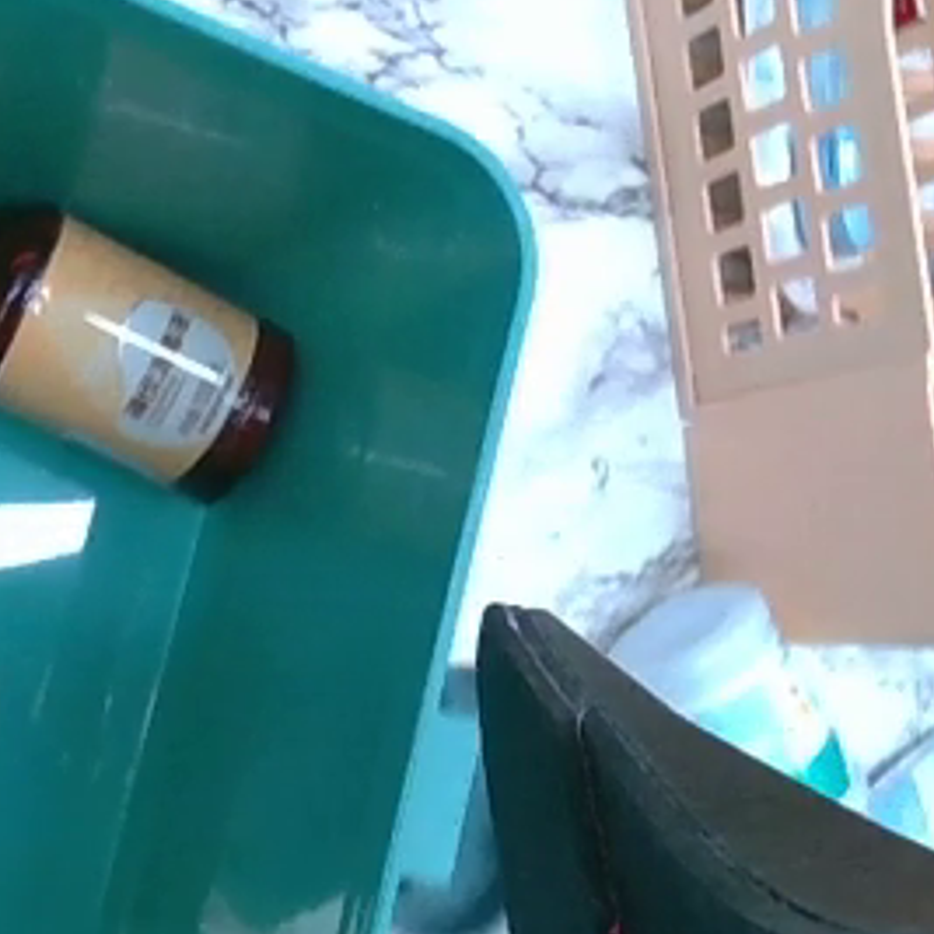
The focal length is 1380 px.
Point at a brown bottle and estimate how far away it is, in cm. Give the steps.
Location: (64, 327)
Opposite edges: (11, 409), (101, 239)
Size in the image = √((101 - 11)² + (409 - 239)²) = 192 px
True size ≈ 4.0 cm
Distance = focal length · true size / size in the image = 1380 · 4.0 / 192 = 28.8 cm
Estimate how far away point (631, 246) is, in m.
0.396
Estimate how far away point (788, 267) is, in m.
0.356
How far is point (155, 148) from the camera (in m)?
0.257
